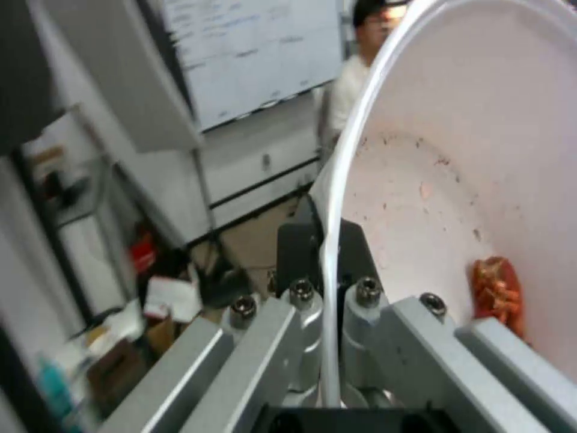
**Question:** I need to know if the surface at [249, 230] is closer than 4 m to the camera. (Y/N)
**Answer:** Y

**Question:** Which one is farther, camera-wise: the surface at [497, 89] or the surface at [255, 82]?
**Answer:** The surface at [255, 82]

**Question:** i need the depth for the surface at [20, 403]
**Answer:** 0.60 m

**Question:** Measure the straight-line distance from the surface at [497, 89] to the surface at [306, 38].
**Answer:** 2.82 m

